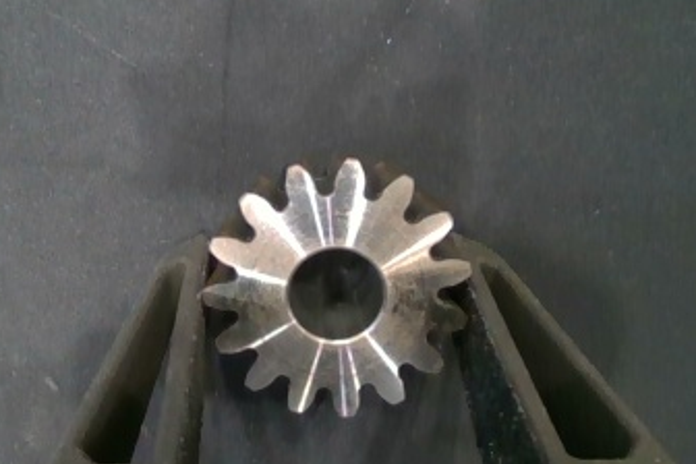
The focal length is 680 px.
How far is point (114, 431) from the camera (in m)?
0.085
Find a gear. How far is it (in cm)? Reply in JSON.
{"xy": [330, 295], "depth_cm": 11.4}
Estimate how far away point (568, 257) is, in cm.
12.7
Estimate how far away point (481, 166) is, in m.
0.123
